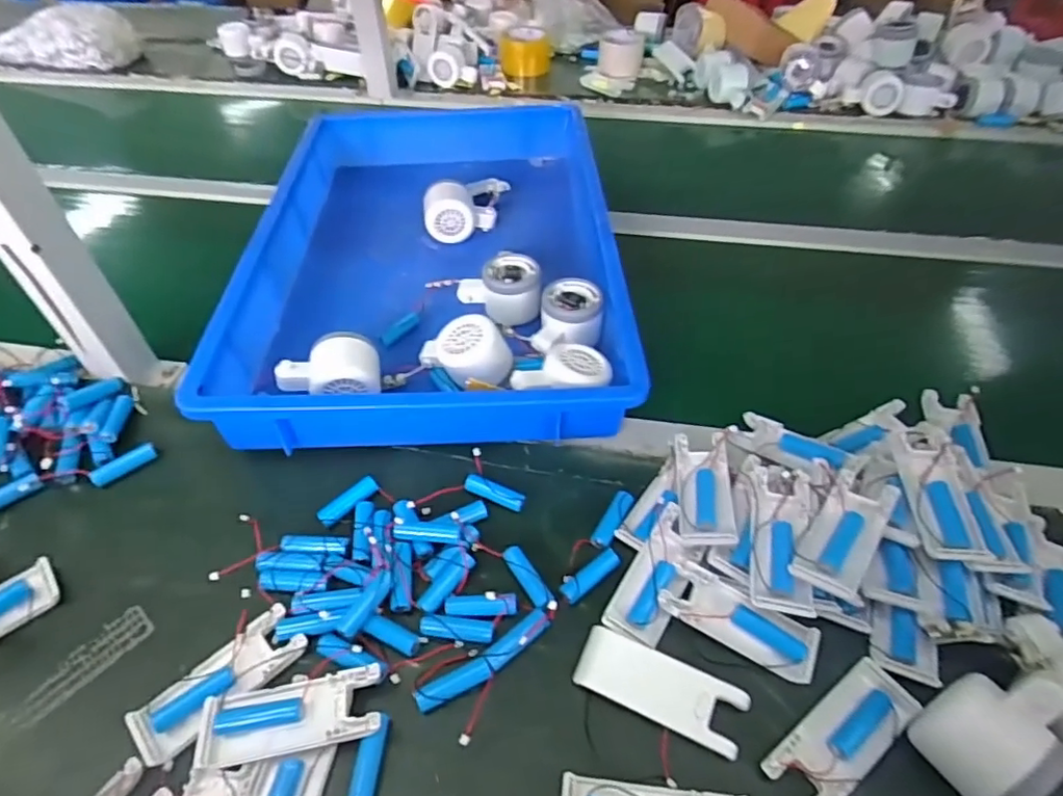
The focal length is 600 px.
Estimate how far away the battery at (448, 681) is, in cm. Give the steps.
Edges: (416, 704), (492, 664)
Real size: about 5.7 cm
Apparent size = sqrt((492 - 416)^2 + (704 - 664)^2) = 86 px
Distance from the camera = focal length * real size / apparent size = 600 * 5.7 / 86 = 39.8 cm
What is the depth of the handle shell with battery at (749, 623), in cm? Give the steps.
Edges: (662, 596), (813, 677)
Real size: about 11.8 cm
Apparent size = sqrt((813 - 662)^2 + (677 - 596)^2) = 171 px
Distance from the camera = focal length * real size / apparent size = 600 * 11.8 / 171 = 41.4 cm
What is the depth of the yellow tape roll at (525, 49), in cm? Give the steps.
Edges: (525, 25), (525, 79)
Real size: about 10.1 cm
Apparent size = 79 - 25 = 54 px
Distance from the camera = focal length * real size / apparent size = 600 * 10.1 / 54 = 112.2 cm
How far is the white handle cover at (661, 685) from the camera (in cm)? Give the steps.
Edges: (575, 668), (737, 748)
Real size: about 11.6 cm
Apparent size = sqrt((737 - 575)^2 + (748 - 668)^2) = 181 px
Distance from the camera = focal length * real size / apparent size = 600 * 11.6 / 181 = 38.5 cm
